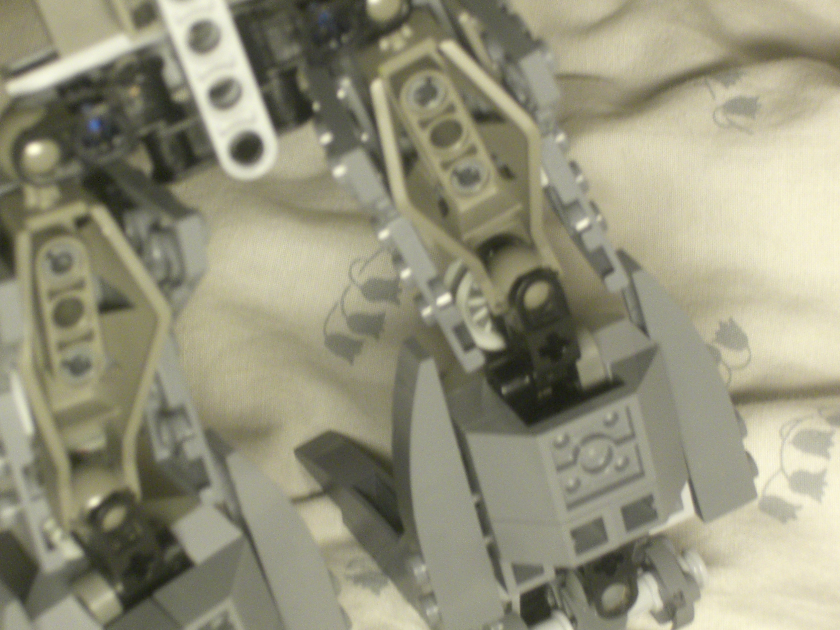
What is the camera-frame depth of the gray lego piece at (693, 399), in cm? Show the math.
Opposite edges: (623, 253), (705, 520)
Actual span across the line of sight ~ 4.3 cm
Apparent span = sqrt((705 - 623)**2 + (520 - 253)**2) = 279 px
Focal length ~ 2560 px
Depth = focal length * actual span / apparent span = 2560 * 4.3 / 279 = 39.5 cm
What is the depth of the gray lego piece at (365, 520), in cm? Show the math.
Opposite edges: (310, 440), (436, 615)
Actual span across the line of sight ~ 3.3 cm
Apparent span = sqrt((436 - 310)**2 + (615 - 440)**2) = 216 px
Depth = focal length * actual span / apparent span = 2560 * 3.3 / 216 = 39.1 cm
